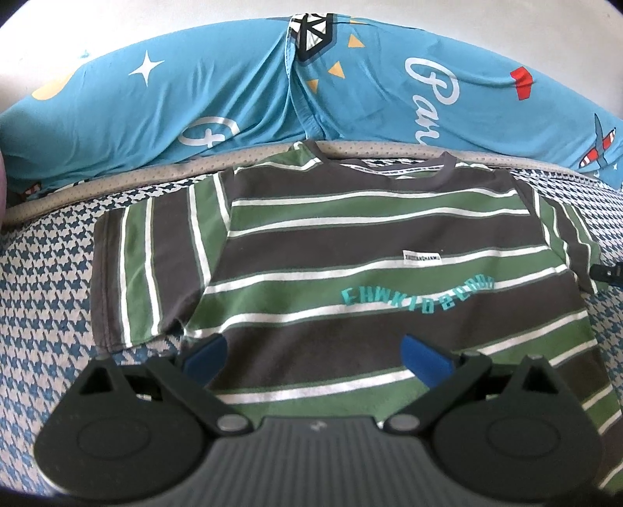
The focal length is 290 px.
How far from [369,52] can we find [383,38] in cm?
3.1

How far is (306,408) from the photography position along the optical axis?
16.3 cm

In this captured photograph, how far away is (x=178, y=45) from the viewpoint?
9.50 inches

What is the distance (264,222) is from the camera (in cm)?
24.2

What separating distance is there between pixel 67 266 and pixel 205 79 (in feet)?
0.840

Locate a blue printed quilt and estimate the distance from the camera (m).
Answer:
(194, 97), 0.276 m

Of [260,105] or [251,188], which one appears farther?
[260,105]

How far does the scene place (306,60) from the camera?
272mm

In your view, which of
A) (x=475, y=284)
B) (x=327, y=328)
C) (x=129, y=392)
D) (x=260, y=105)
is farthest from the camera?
(x=260, y=105)

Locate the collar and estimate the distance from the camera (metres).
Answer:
(401, 171), 0.302 metres

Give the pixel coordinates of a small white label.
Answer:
(421, 258)

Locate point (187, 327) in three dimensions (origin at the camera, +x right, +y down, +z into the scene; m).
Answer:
(-0.089, 0.040, 0.181)

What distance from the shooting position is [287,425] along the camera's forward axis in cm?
5.9

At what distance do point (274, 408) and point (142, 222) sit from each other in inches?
8.49

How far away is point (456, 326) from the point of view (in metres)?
0.199

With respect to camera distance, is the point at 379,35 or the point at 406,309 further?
the point at 379,35

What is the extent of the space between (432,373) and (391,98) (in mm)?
326

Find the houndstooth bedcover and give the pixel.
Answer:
[46,273]

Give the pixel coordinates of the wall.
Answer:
(155, 19)

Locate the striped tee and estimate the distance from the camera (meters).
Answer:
(350, 273), 0.221 meters

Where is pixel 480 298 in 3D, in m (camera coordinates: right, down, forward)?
(0.134, 0.024, 0.214)

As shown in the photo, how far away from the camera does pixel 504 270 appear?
0.230 m

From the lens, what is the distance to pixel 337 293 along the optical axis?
210 millimetres
